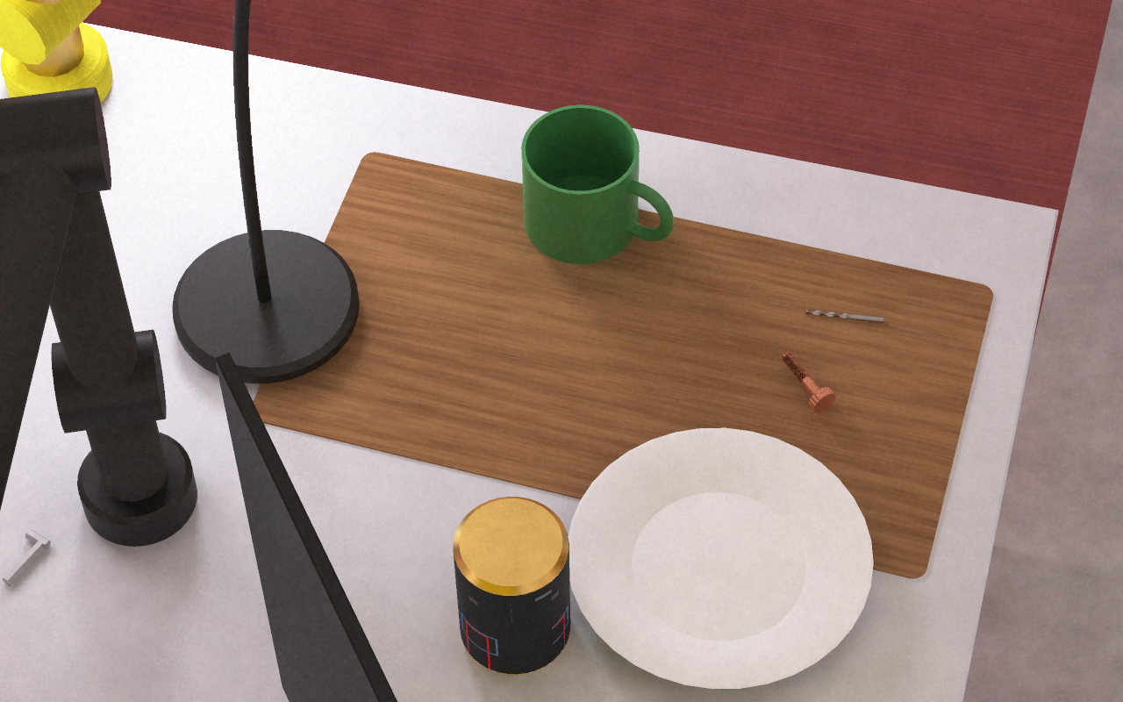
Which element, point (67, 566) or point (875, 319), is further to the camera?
point (875, 319)

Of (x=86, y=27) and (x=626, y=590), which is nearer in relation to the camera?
(x=626, y=590)

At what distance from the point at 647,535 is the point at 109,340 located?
1.307 feet

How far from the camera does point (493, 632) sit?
1.636 metres

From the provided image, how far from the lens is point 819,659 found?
1662 mm

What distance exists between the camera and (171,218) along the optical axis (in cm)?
191.7

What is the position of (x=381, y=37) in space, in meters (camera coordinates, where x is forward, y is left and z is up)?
(2.325, 0.165, 0.288)

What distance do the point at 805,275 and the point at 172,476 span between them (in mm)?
489

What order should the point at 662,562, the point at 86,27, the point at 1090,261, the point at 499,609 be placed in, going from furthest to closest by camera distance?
the point at 1090,261 > the point at 86,27 > the point at 662,562 > the point at 499,609

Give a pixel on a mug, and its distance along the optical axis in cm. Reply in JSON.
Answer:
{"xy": [581, 165], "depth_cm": 192.1}

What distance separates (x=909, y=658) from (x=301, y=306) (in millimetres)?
507

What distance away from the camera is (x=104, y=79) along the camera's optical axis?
197.6 cm

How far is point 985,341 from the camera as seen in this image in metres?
1.840

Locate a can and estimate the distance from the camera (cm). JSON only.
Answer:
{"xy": [512, 584], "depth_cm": 159.4}

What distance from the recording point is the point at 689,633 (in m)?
1.692

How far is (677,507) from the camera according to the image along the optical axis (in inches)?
68.95

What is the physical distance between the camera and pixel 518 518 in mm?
1624

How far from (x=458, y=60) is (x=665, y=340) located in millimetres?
571

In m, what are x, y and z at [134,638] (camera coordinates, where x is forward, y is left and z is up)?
(1.701, 0.286, -0.193)
